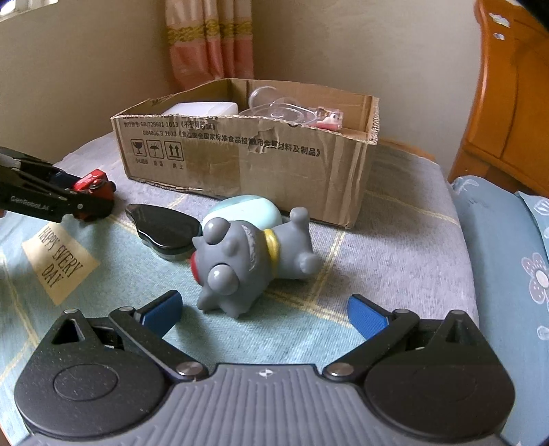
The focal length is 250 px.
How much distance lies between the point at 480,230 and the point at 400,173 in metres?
0.268

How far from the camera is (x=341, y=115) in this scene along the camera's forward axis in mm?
327

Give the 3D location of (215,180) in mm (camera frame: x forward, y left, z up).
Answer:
(215, 43, 47)

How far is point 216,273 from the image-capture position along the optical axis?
0.129 metres

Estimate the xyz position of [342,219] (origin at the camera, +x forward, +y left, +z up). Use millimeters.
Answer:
(191, -60, 12)

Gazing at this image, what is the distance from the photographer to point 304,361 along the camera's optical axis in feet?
0.412

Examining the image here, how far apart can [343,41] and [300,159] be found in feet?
2.572

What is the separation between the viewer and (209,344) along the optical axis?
13.2 cm

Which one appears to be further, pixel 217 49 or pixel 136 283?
pixel 217 49

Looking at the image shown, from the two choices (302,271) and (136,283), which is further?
(136,283)

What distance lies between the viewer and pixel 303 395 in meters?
0.048

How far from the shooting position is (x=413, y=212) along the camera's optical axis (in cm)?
22.6

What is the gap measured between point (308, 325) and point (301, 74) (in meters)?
0.906

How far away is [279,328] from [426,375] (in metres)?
0.101

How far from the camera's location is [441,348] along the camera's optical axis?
0.184 feet

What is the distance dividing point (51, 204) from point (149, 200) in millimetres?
103

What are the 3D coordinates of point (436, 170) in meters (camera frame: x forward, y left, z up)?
(0.304, -0.250, 0.094)

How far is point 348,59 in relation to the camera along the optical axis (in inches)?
26.52

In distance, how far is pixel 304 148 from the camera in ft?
0.547

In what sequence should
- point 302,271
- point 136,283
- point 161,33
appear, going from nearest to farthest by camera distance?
point 302,271 → point 136,283 → point 161,33

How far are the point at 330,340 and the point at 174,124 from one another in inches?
7.85

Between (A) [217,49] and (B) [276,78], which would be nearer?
(A) [217,49]

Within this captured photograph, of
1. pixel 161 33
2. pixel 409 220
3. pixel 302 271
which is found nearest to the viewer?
pixel 302 271
